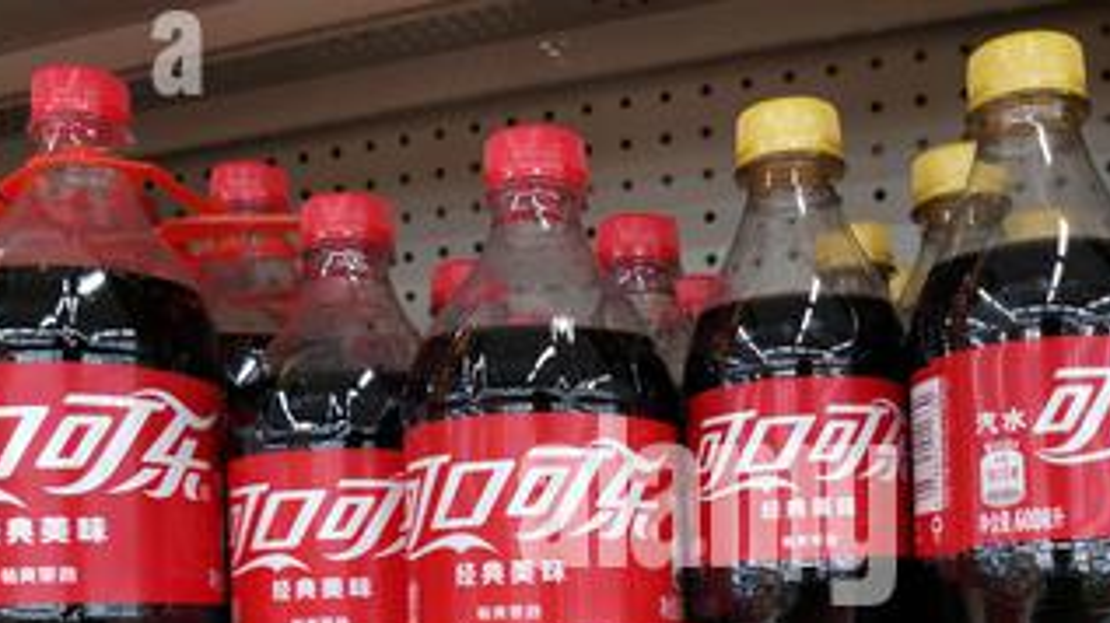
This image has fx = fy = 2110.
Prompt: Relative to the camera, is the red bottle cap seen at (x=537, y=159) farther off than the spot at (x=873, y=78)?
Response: nope

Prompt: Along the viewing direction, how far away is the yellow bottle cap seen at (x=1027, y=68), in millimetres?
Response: 542 millimetres, roughly.

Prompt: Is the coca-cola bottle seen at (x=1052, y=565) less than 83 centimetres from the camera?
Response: yep

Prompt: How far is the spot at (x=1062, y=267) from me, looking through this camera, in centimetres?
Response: I'd say 52.9 centimetres.

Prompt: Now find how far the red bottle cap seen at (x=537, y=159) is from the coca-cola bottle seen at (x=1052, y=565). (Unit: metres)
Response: Straight line: 0.187 metres.

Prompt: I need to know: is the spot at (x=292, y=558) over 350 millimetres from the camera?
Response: yep

